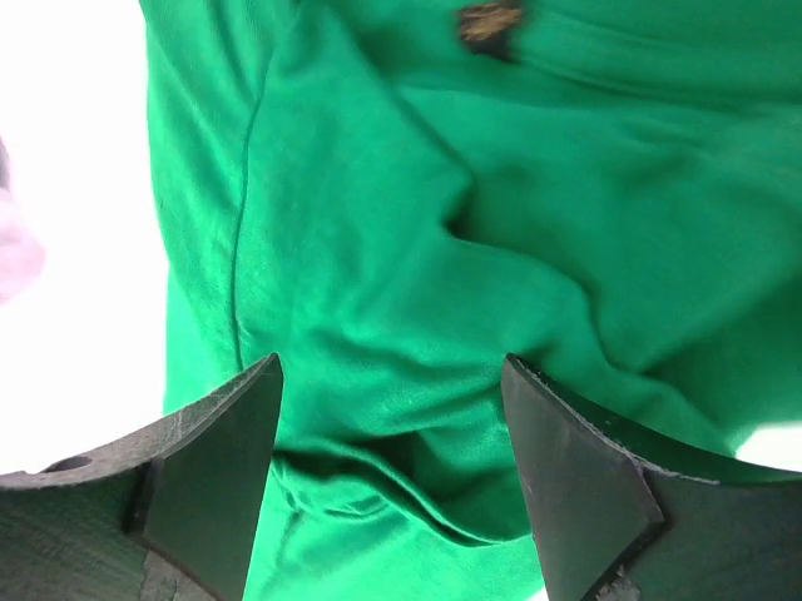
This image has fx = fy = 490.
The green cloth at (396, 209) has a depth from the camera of six inches.
